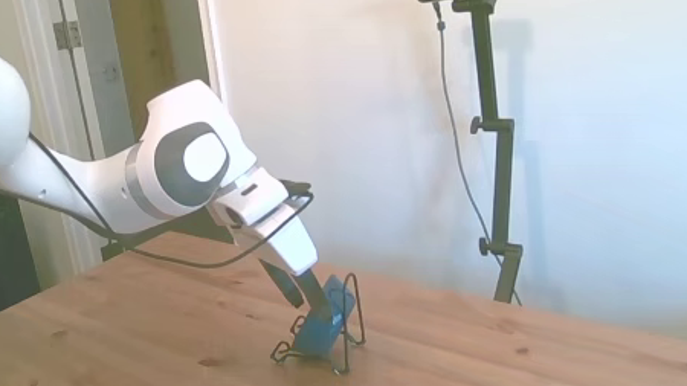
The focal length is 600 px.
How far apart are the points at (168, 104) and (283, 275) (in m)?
0.30
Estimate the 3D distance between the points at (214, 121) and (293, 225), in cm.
15.4
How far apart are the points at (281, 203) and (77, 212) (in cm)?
23.5
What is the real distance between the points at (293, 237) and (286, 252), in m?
0.02
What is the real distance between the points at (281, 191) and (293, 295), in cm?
21.3
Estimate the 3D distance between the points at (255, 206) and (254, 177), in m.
0.06
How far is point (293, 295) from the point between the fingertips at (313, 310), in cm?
4.4
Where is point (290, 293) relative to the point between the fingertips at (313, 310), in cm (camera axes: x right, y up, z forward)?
-2.9, 1.6, 3.2
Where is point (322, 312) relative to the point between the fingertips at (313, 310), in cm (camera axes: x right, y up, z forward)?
0.7, 1.0, -5.0
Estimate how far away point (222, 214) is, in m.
0.73
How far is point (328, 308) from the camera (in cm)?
75.8
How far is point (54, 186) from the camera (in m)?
0.64
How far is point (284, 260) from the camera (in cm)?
68.2
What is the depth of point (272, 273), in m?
0.83
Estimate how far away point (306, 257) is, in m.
0.69
